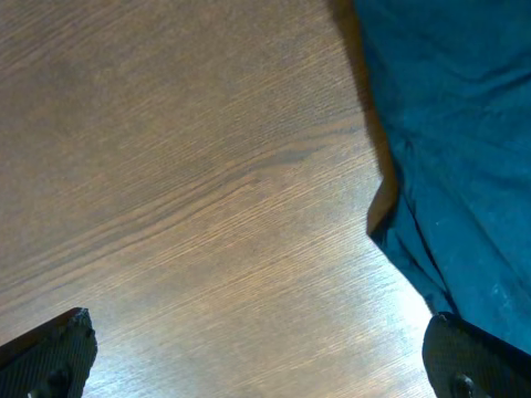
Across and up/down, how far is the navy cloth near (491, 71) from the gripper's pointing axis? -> To line the gripper up with the navy cloth near (491, 71) in its own frame, it should move 171 mm to the right and 47 mm up.
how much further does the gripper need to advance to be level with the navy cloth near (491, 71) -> 208 mm more.
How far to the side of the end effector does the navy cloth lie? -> 171 mm to the right to line up with the navy cloth.
